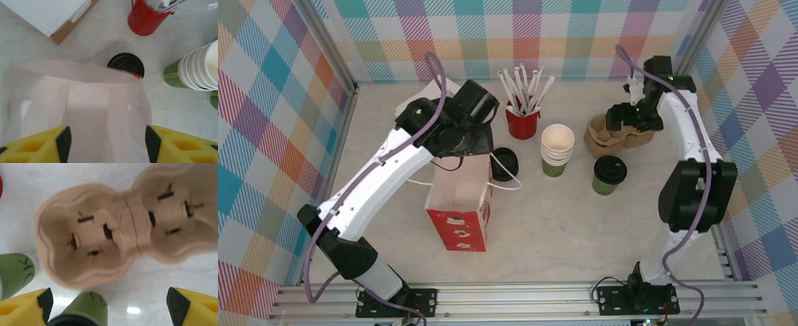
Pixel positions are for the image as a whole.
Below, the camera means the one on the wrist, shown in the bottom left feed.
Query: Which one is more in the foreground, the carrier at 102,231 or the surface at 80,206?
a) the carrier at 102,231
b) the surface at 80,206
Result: b
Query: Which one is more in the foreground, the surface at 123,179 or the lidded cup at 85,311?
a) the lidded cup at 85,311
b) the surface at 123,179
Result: a
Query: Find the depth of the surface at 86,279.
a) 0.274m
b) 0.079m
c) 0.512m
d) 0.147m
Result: d
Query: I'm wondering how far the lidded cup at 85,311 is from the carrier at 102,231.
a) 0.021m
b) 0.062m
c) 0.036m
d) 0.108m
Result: d
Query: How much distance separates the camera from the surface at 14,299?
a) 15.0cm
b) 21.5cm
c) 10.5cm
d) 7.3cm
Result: d
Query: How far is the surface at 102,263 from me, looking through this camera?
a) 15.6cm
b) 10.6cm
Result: a
